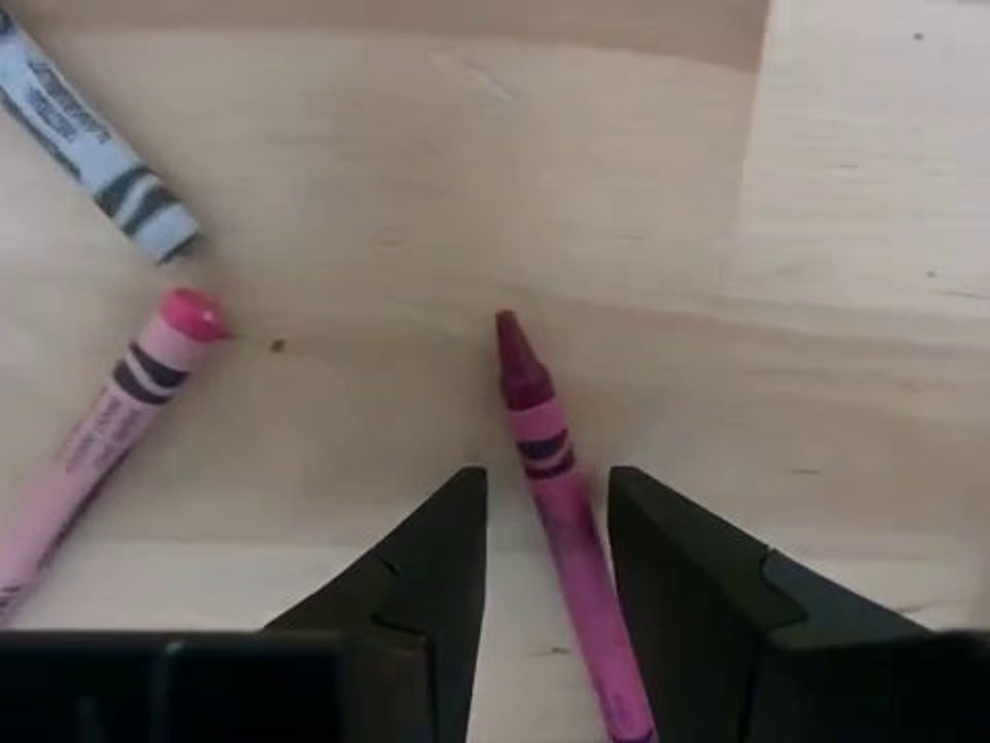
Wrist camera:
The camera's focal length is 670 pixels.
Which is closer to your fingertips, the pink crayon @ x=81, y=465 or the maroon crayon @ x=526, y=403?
the maroon crayon
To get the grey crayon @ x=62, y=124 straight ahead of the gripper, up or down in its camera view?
up
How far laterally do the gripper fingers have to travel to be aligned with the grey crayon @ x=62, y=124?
6.5 centimetres left
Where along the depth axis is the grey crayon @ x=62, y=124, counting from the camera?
approximately 8.4 centimetres
